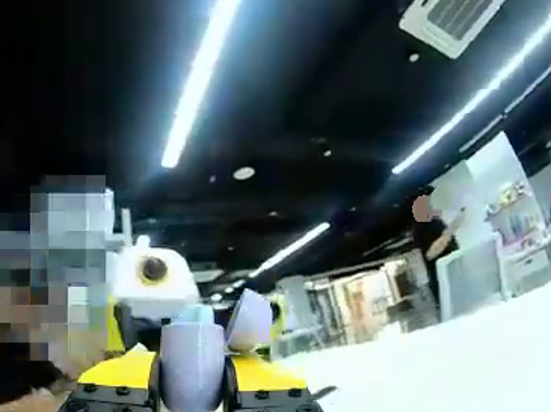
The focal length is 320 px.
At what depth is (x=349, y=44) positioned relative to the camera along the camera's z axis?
2.26 metres

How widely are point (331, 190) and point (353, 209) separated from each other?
981 mm

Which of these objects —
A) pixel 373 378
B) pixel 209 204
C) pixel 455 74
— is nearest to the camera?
pixel 373 378

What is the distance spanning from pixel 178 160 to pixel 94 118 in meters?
1.00

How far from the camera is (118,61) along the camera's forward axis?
1.88m

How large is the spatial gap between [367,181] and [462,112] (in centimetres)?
174.2

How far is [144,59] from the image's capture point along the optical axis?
1943mm

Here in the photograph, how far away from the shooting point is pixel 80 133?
2335 mm

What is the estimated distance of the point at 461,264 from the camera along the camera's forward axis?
4.375 feet

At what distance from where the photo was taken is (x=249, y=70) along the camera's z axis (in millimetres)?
2298

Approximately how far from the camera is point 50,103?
1.94m

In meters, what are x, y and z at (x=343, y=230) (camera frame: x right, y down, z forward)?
(1.283, 0.443, 5.887)

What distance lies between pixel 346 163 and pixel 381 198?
5.383 feet

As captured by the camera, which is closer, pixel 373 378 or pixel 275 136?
pixel 373 378

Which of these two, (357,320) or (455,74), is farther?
(357,320)

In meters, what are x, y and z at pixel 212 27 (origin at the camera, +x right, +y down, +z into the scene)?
(-0.331, -1.084, 1.698)

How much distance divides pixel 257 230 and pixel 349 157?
77.18 inches

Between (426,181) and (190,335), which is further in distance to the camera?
(426,181)

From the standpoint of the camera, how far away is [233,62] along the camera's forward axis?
2193 mm

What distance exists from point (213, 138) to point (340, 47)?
1432mm

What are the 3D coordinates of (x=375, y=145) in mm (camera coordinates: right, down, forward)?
(1236, -713, 3719)

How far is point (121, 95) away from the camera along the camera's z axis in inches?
85.16

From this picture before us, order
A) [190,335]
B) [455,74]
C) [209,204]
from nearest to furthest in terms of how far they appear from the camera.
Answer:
[190,335]
[455,74]
[209,204]
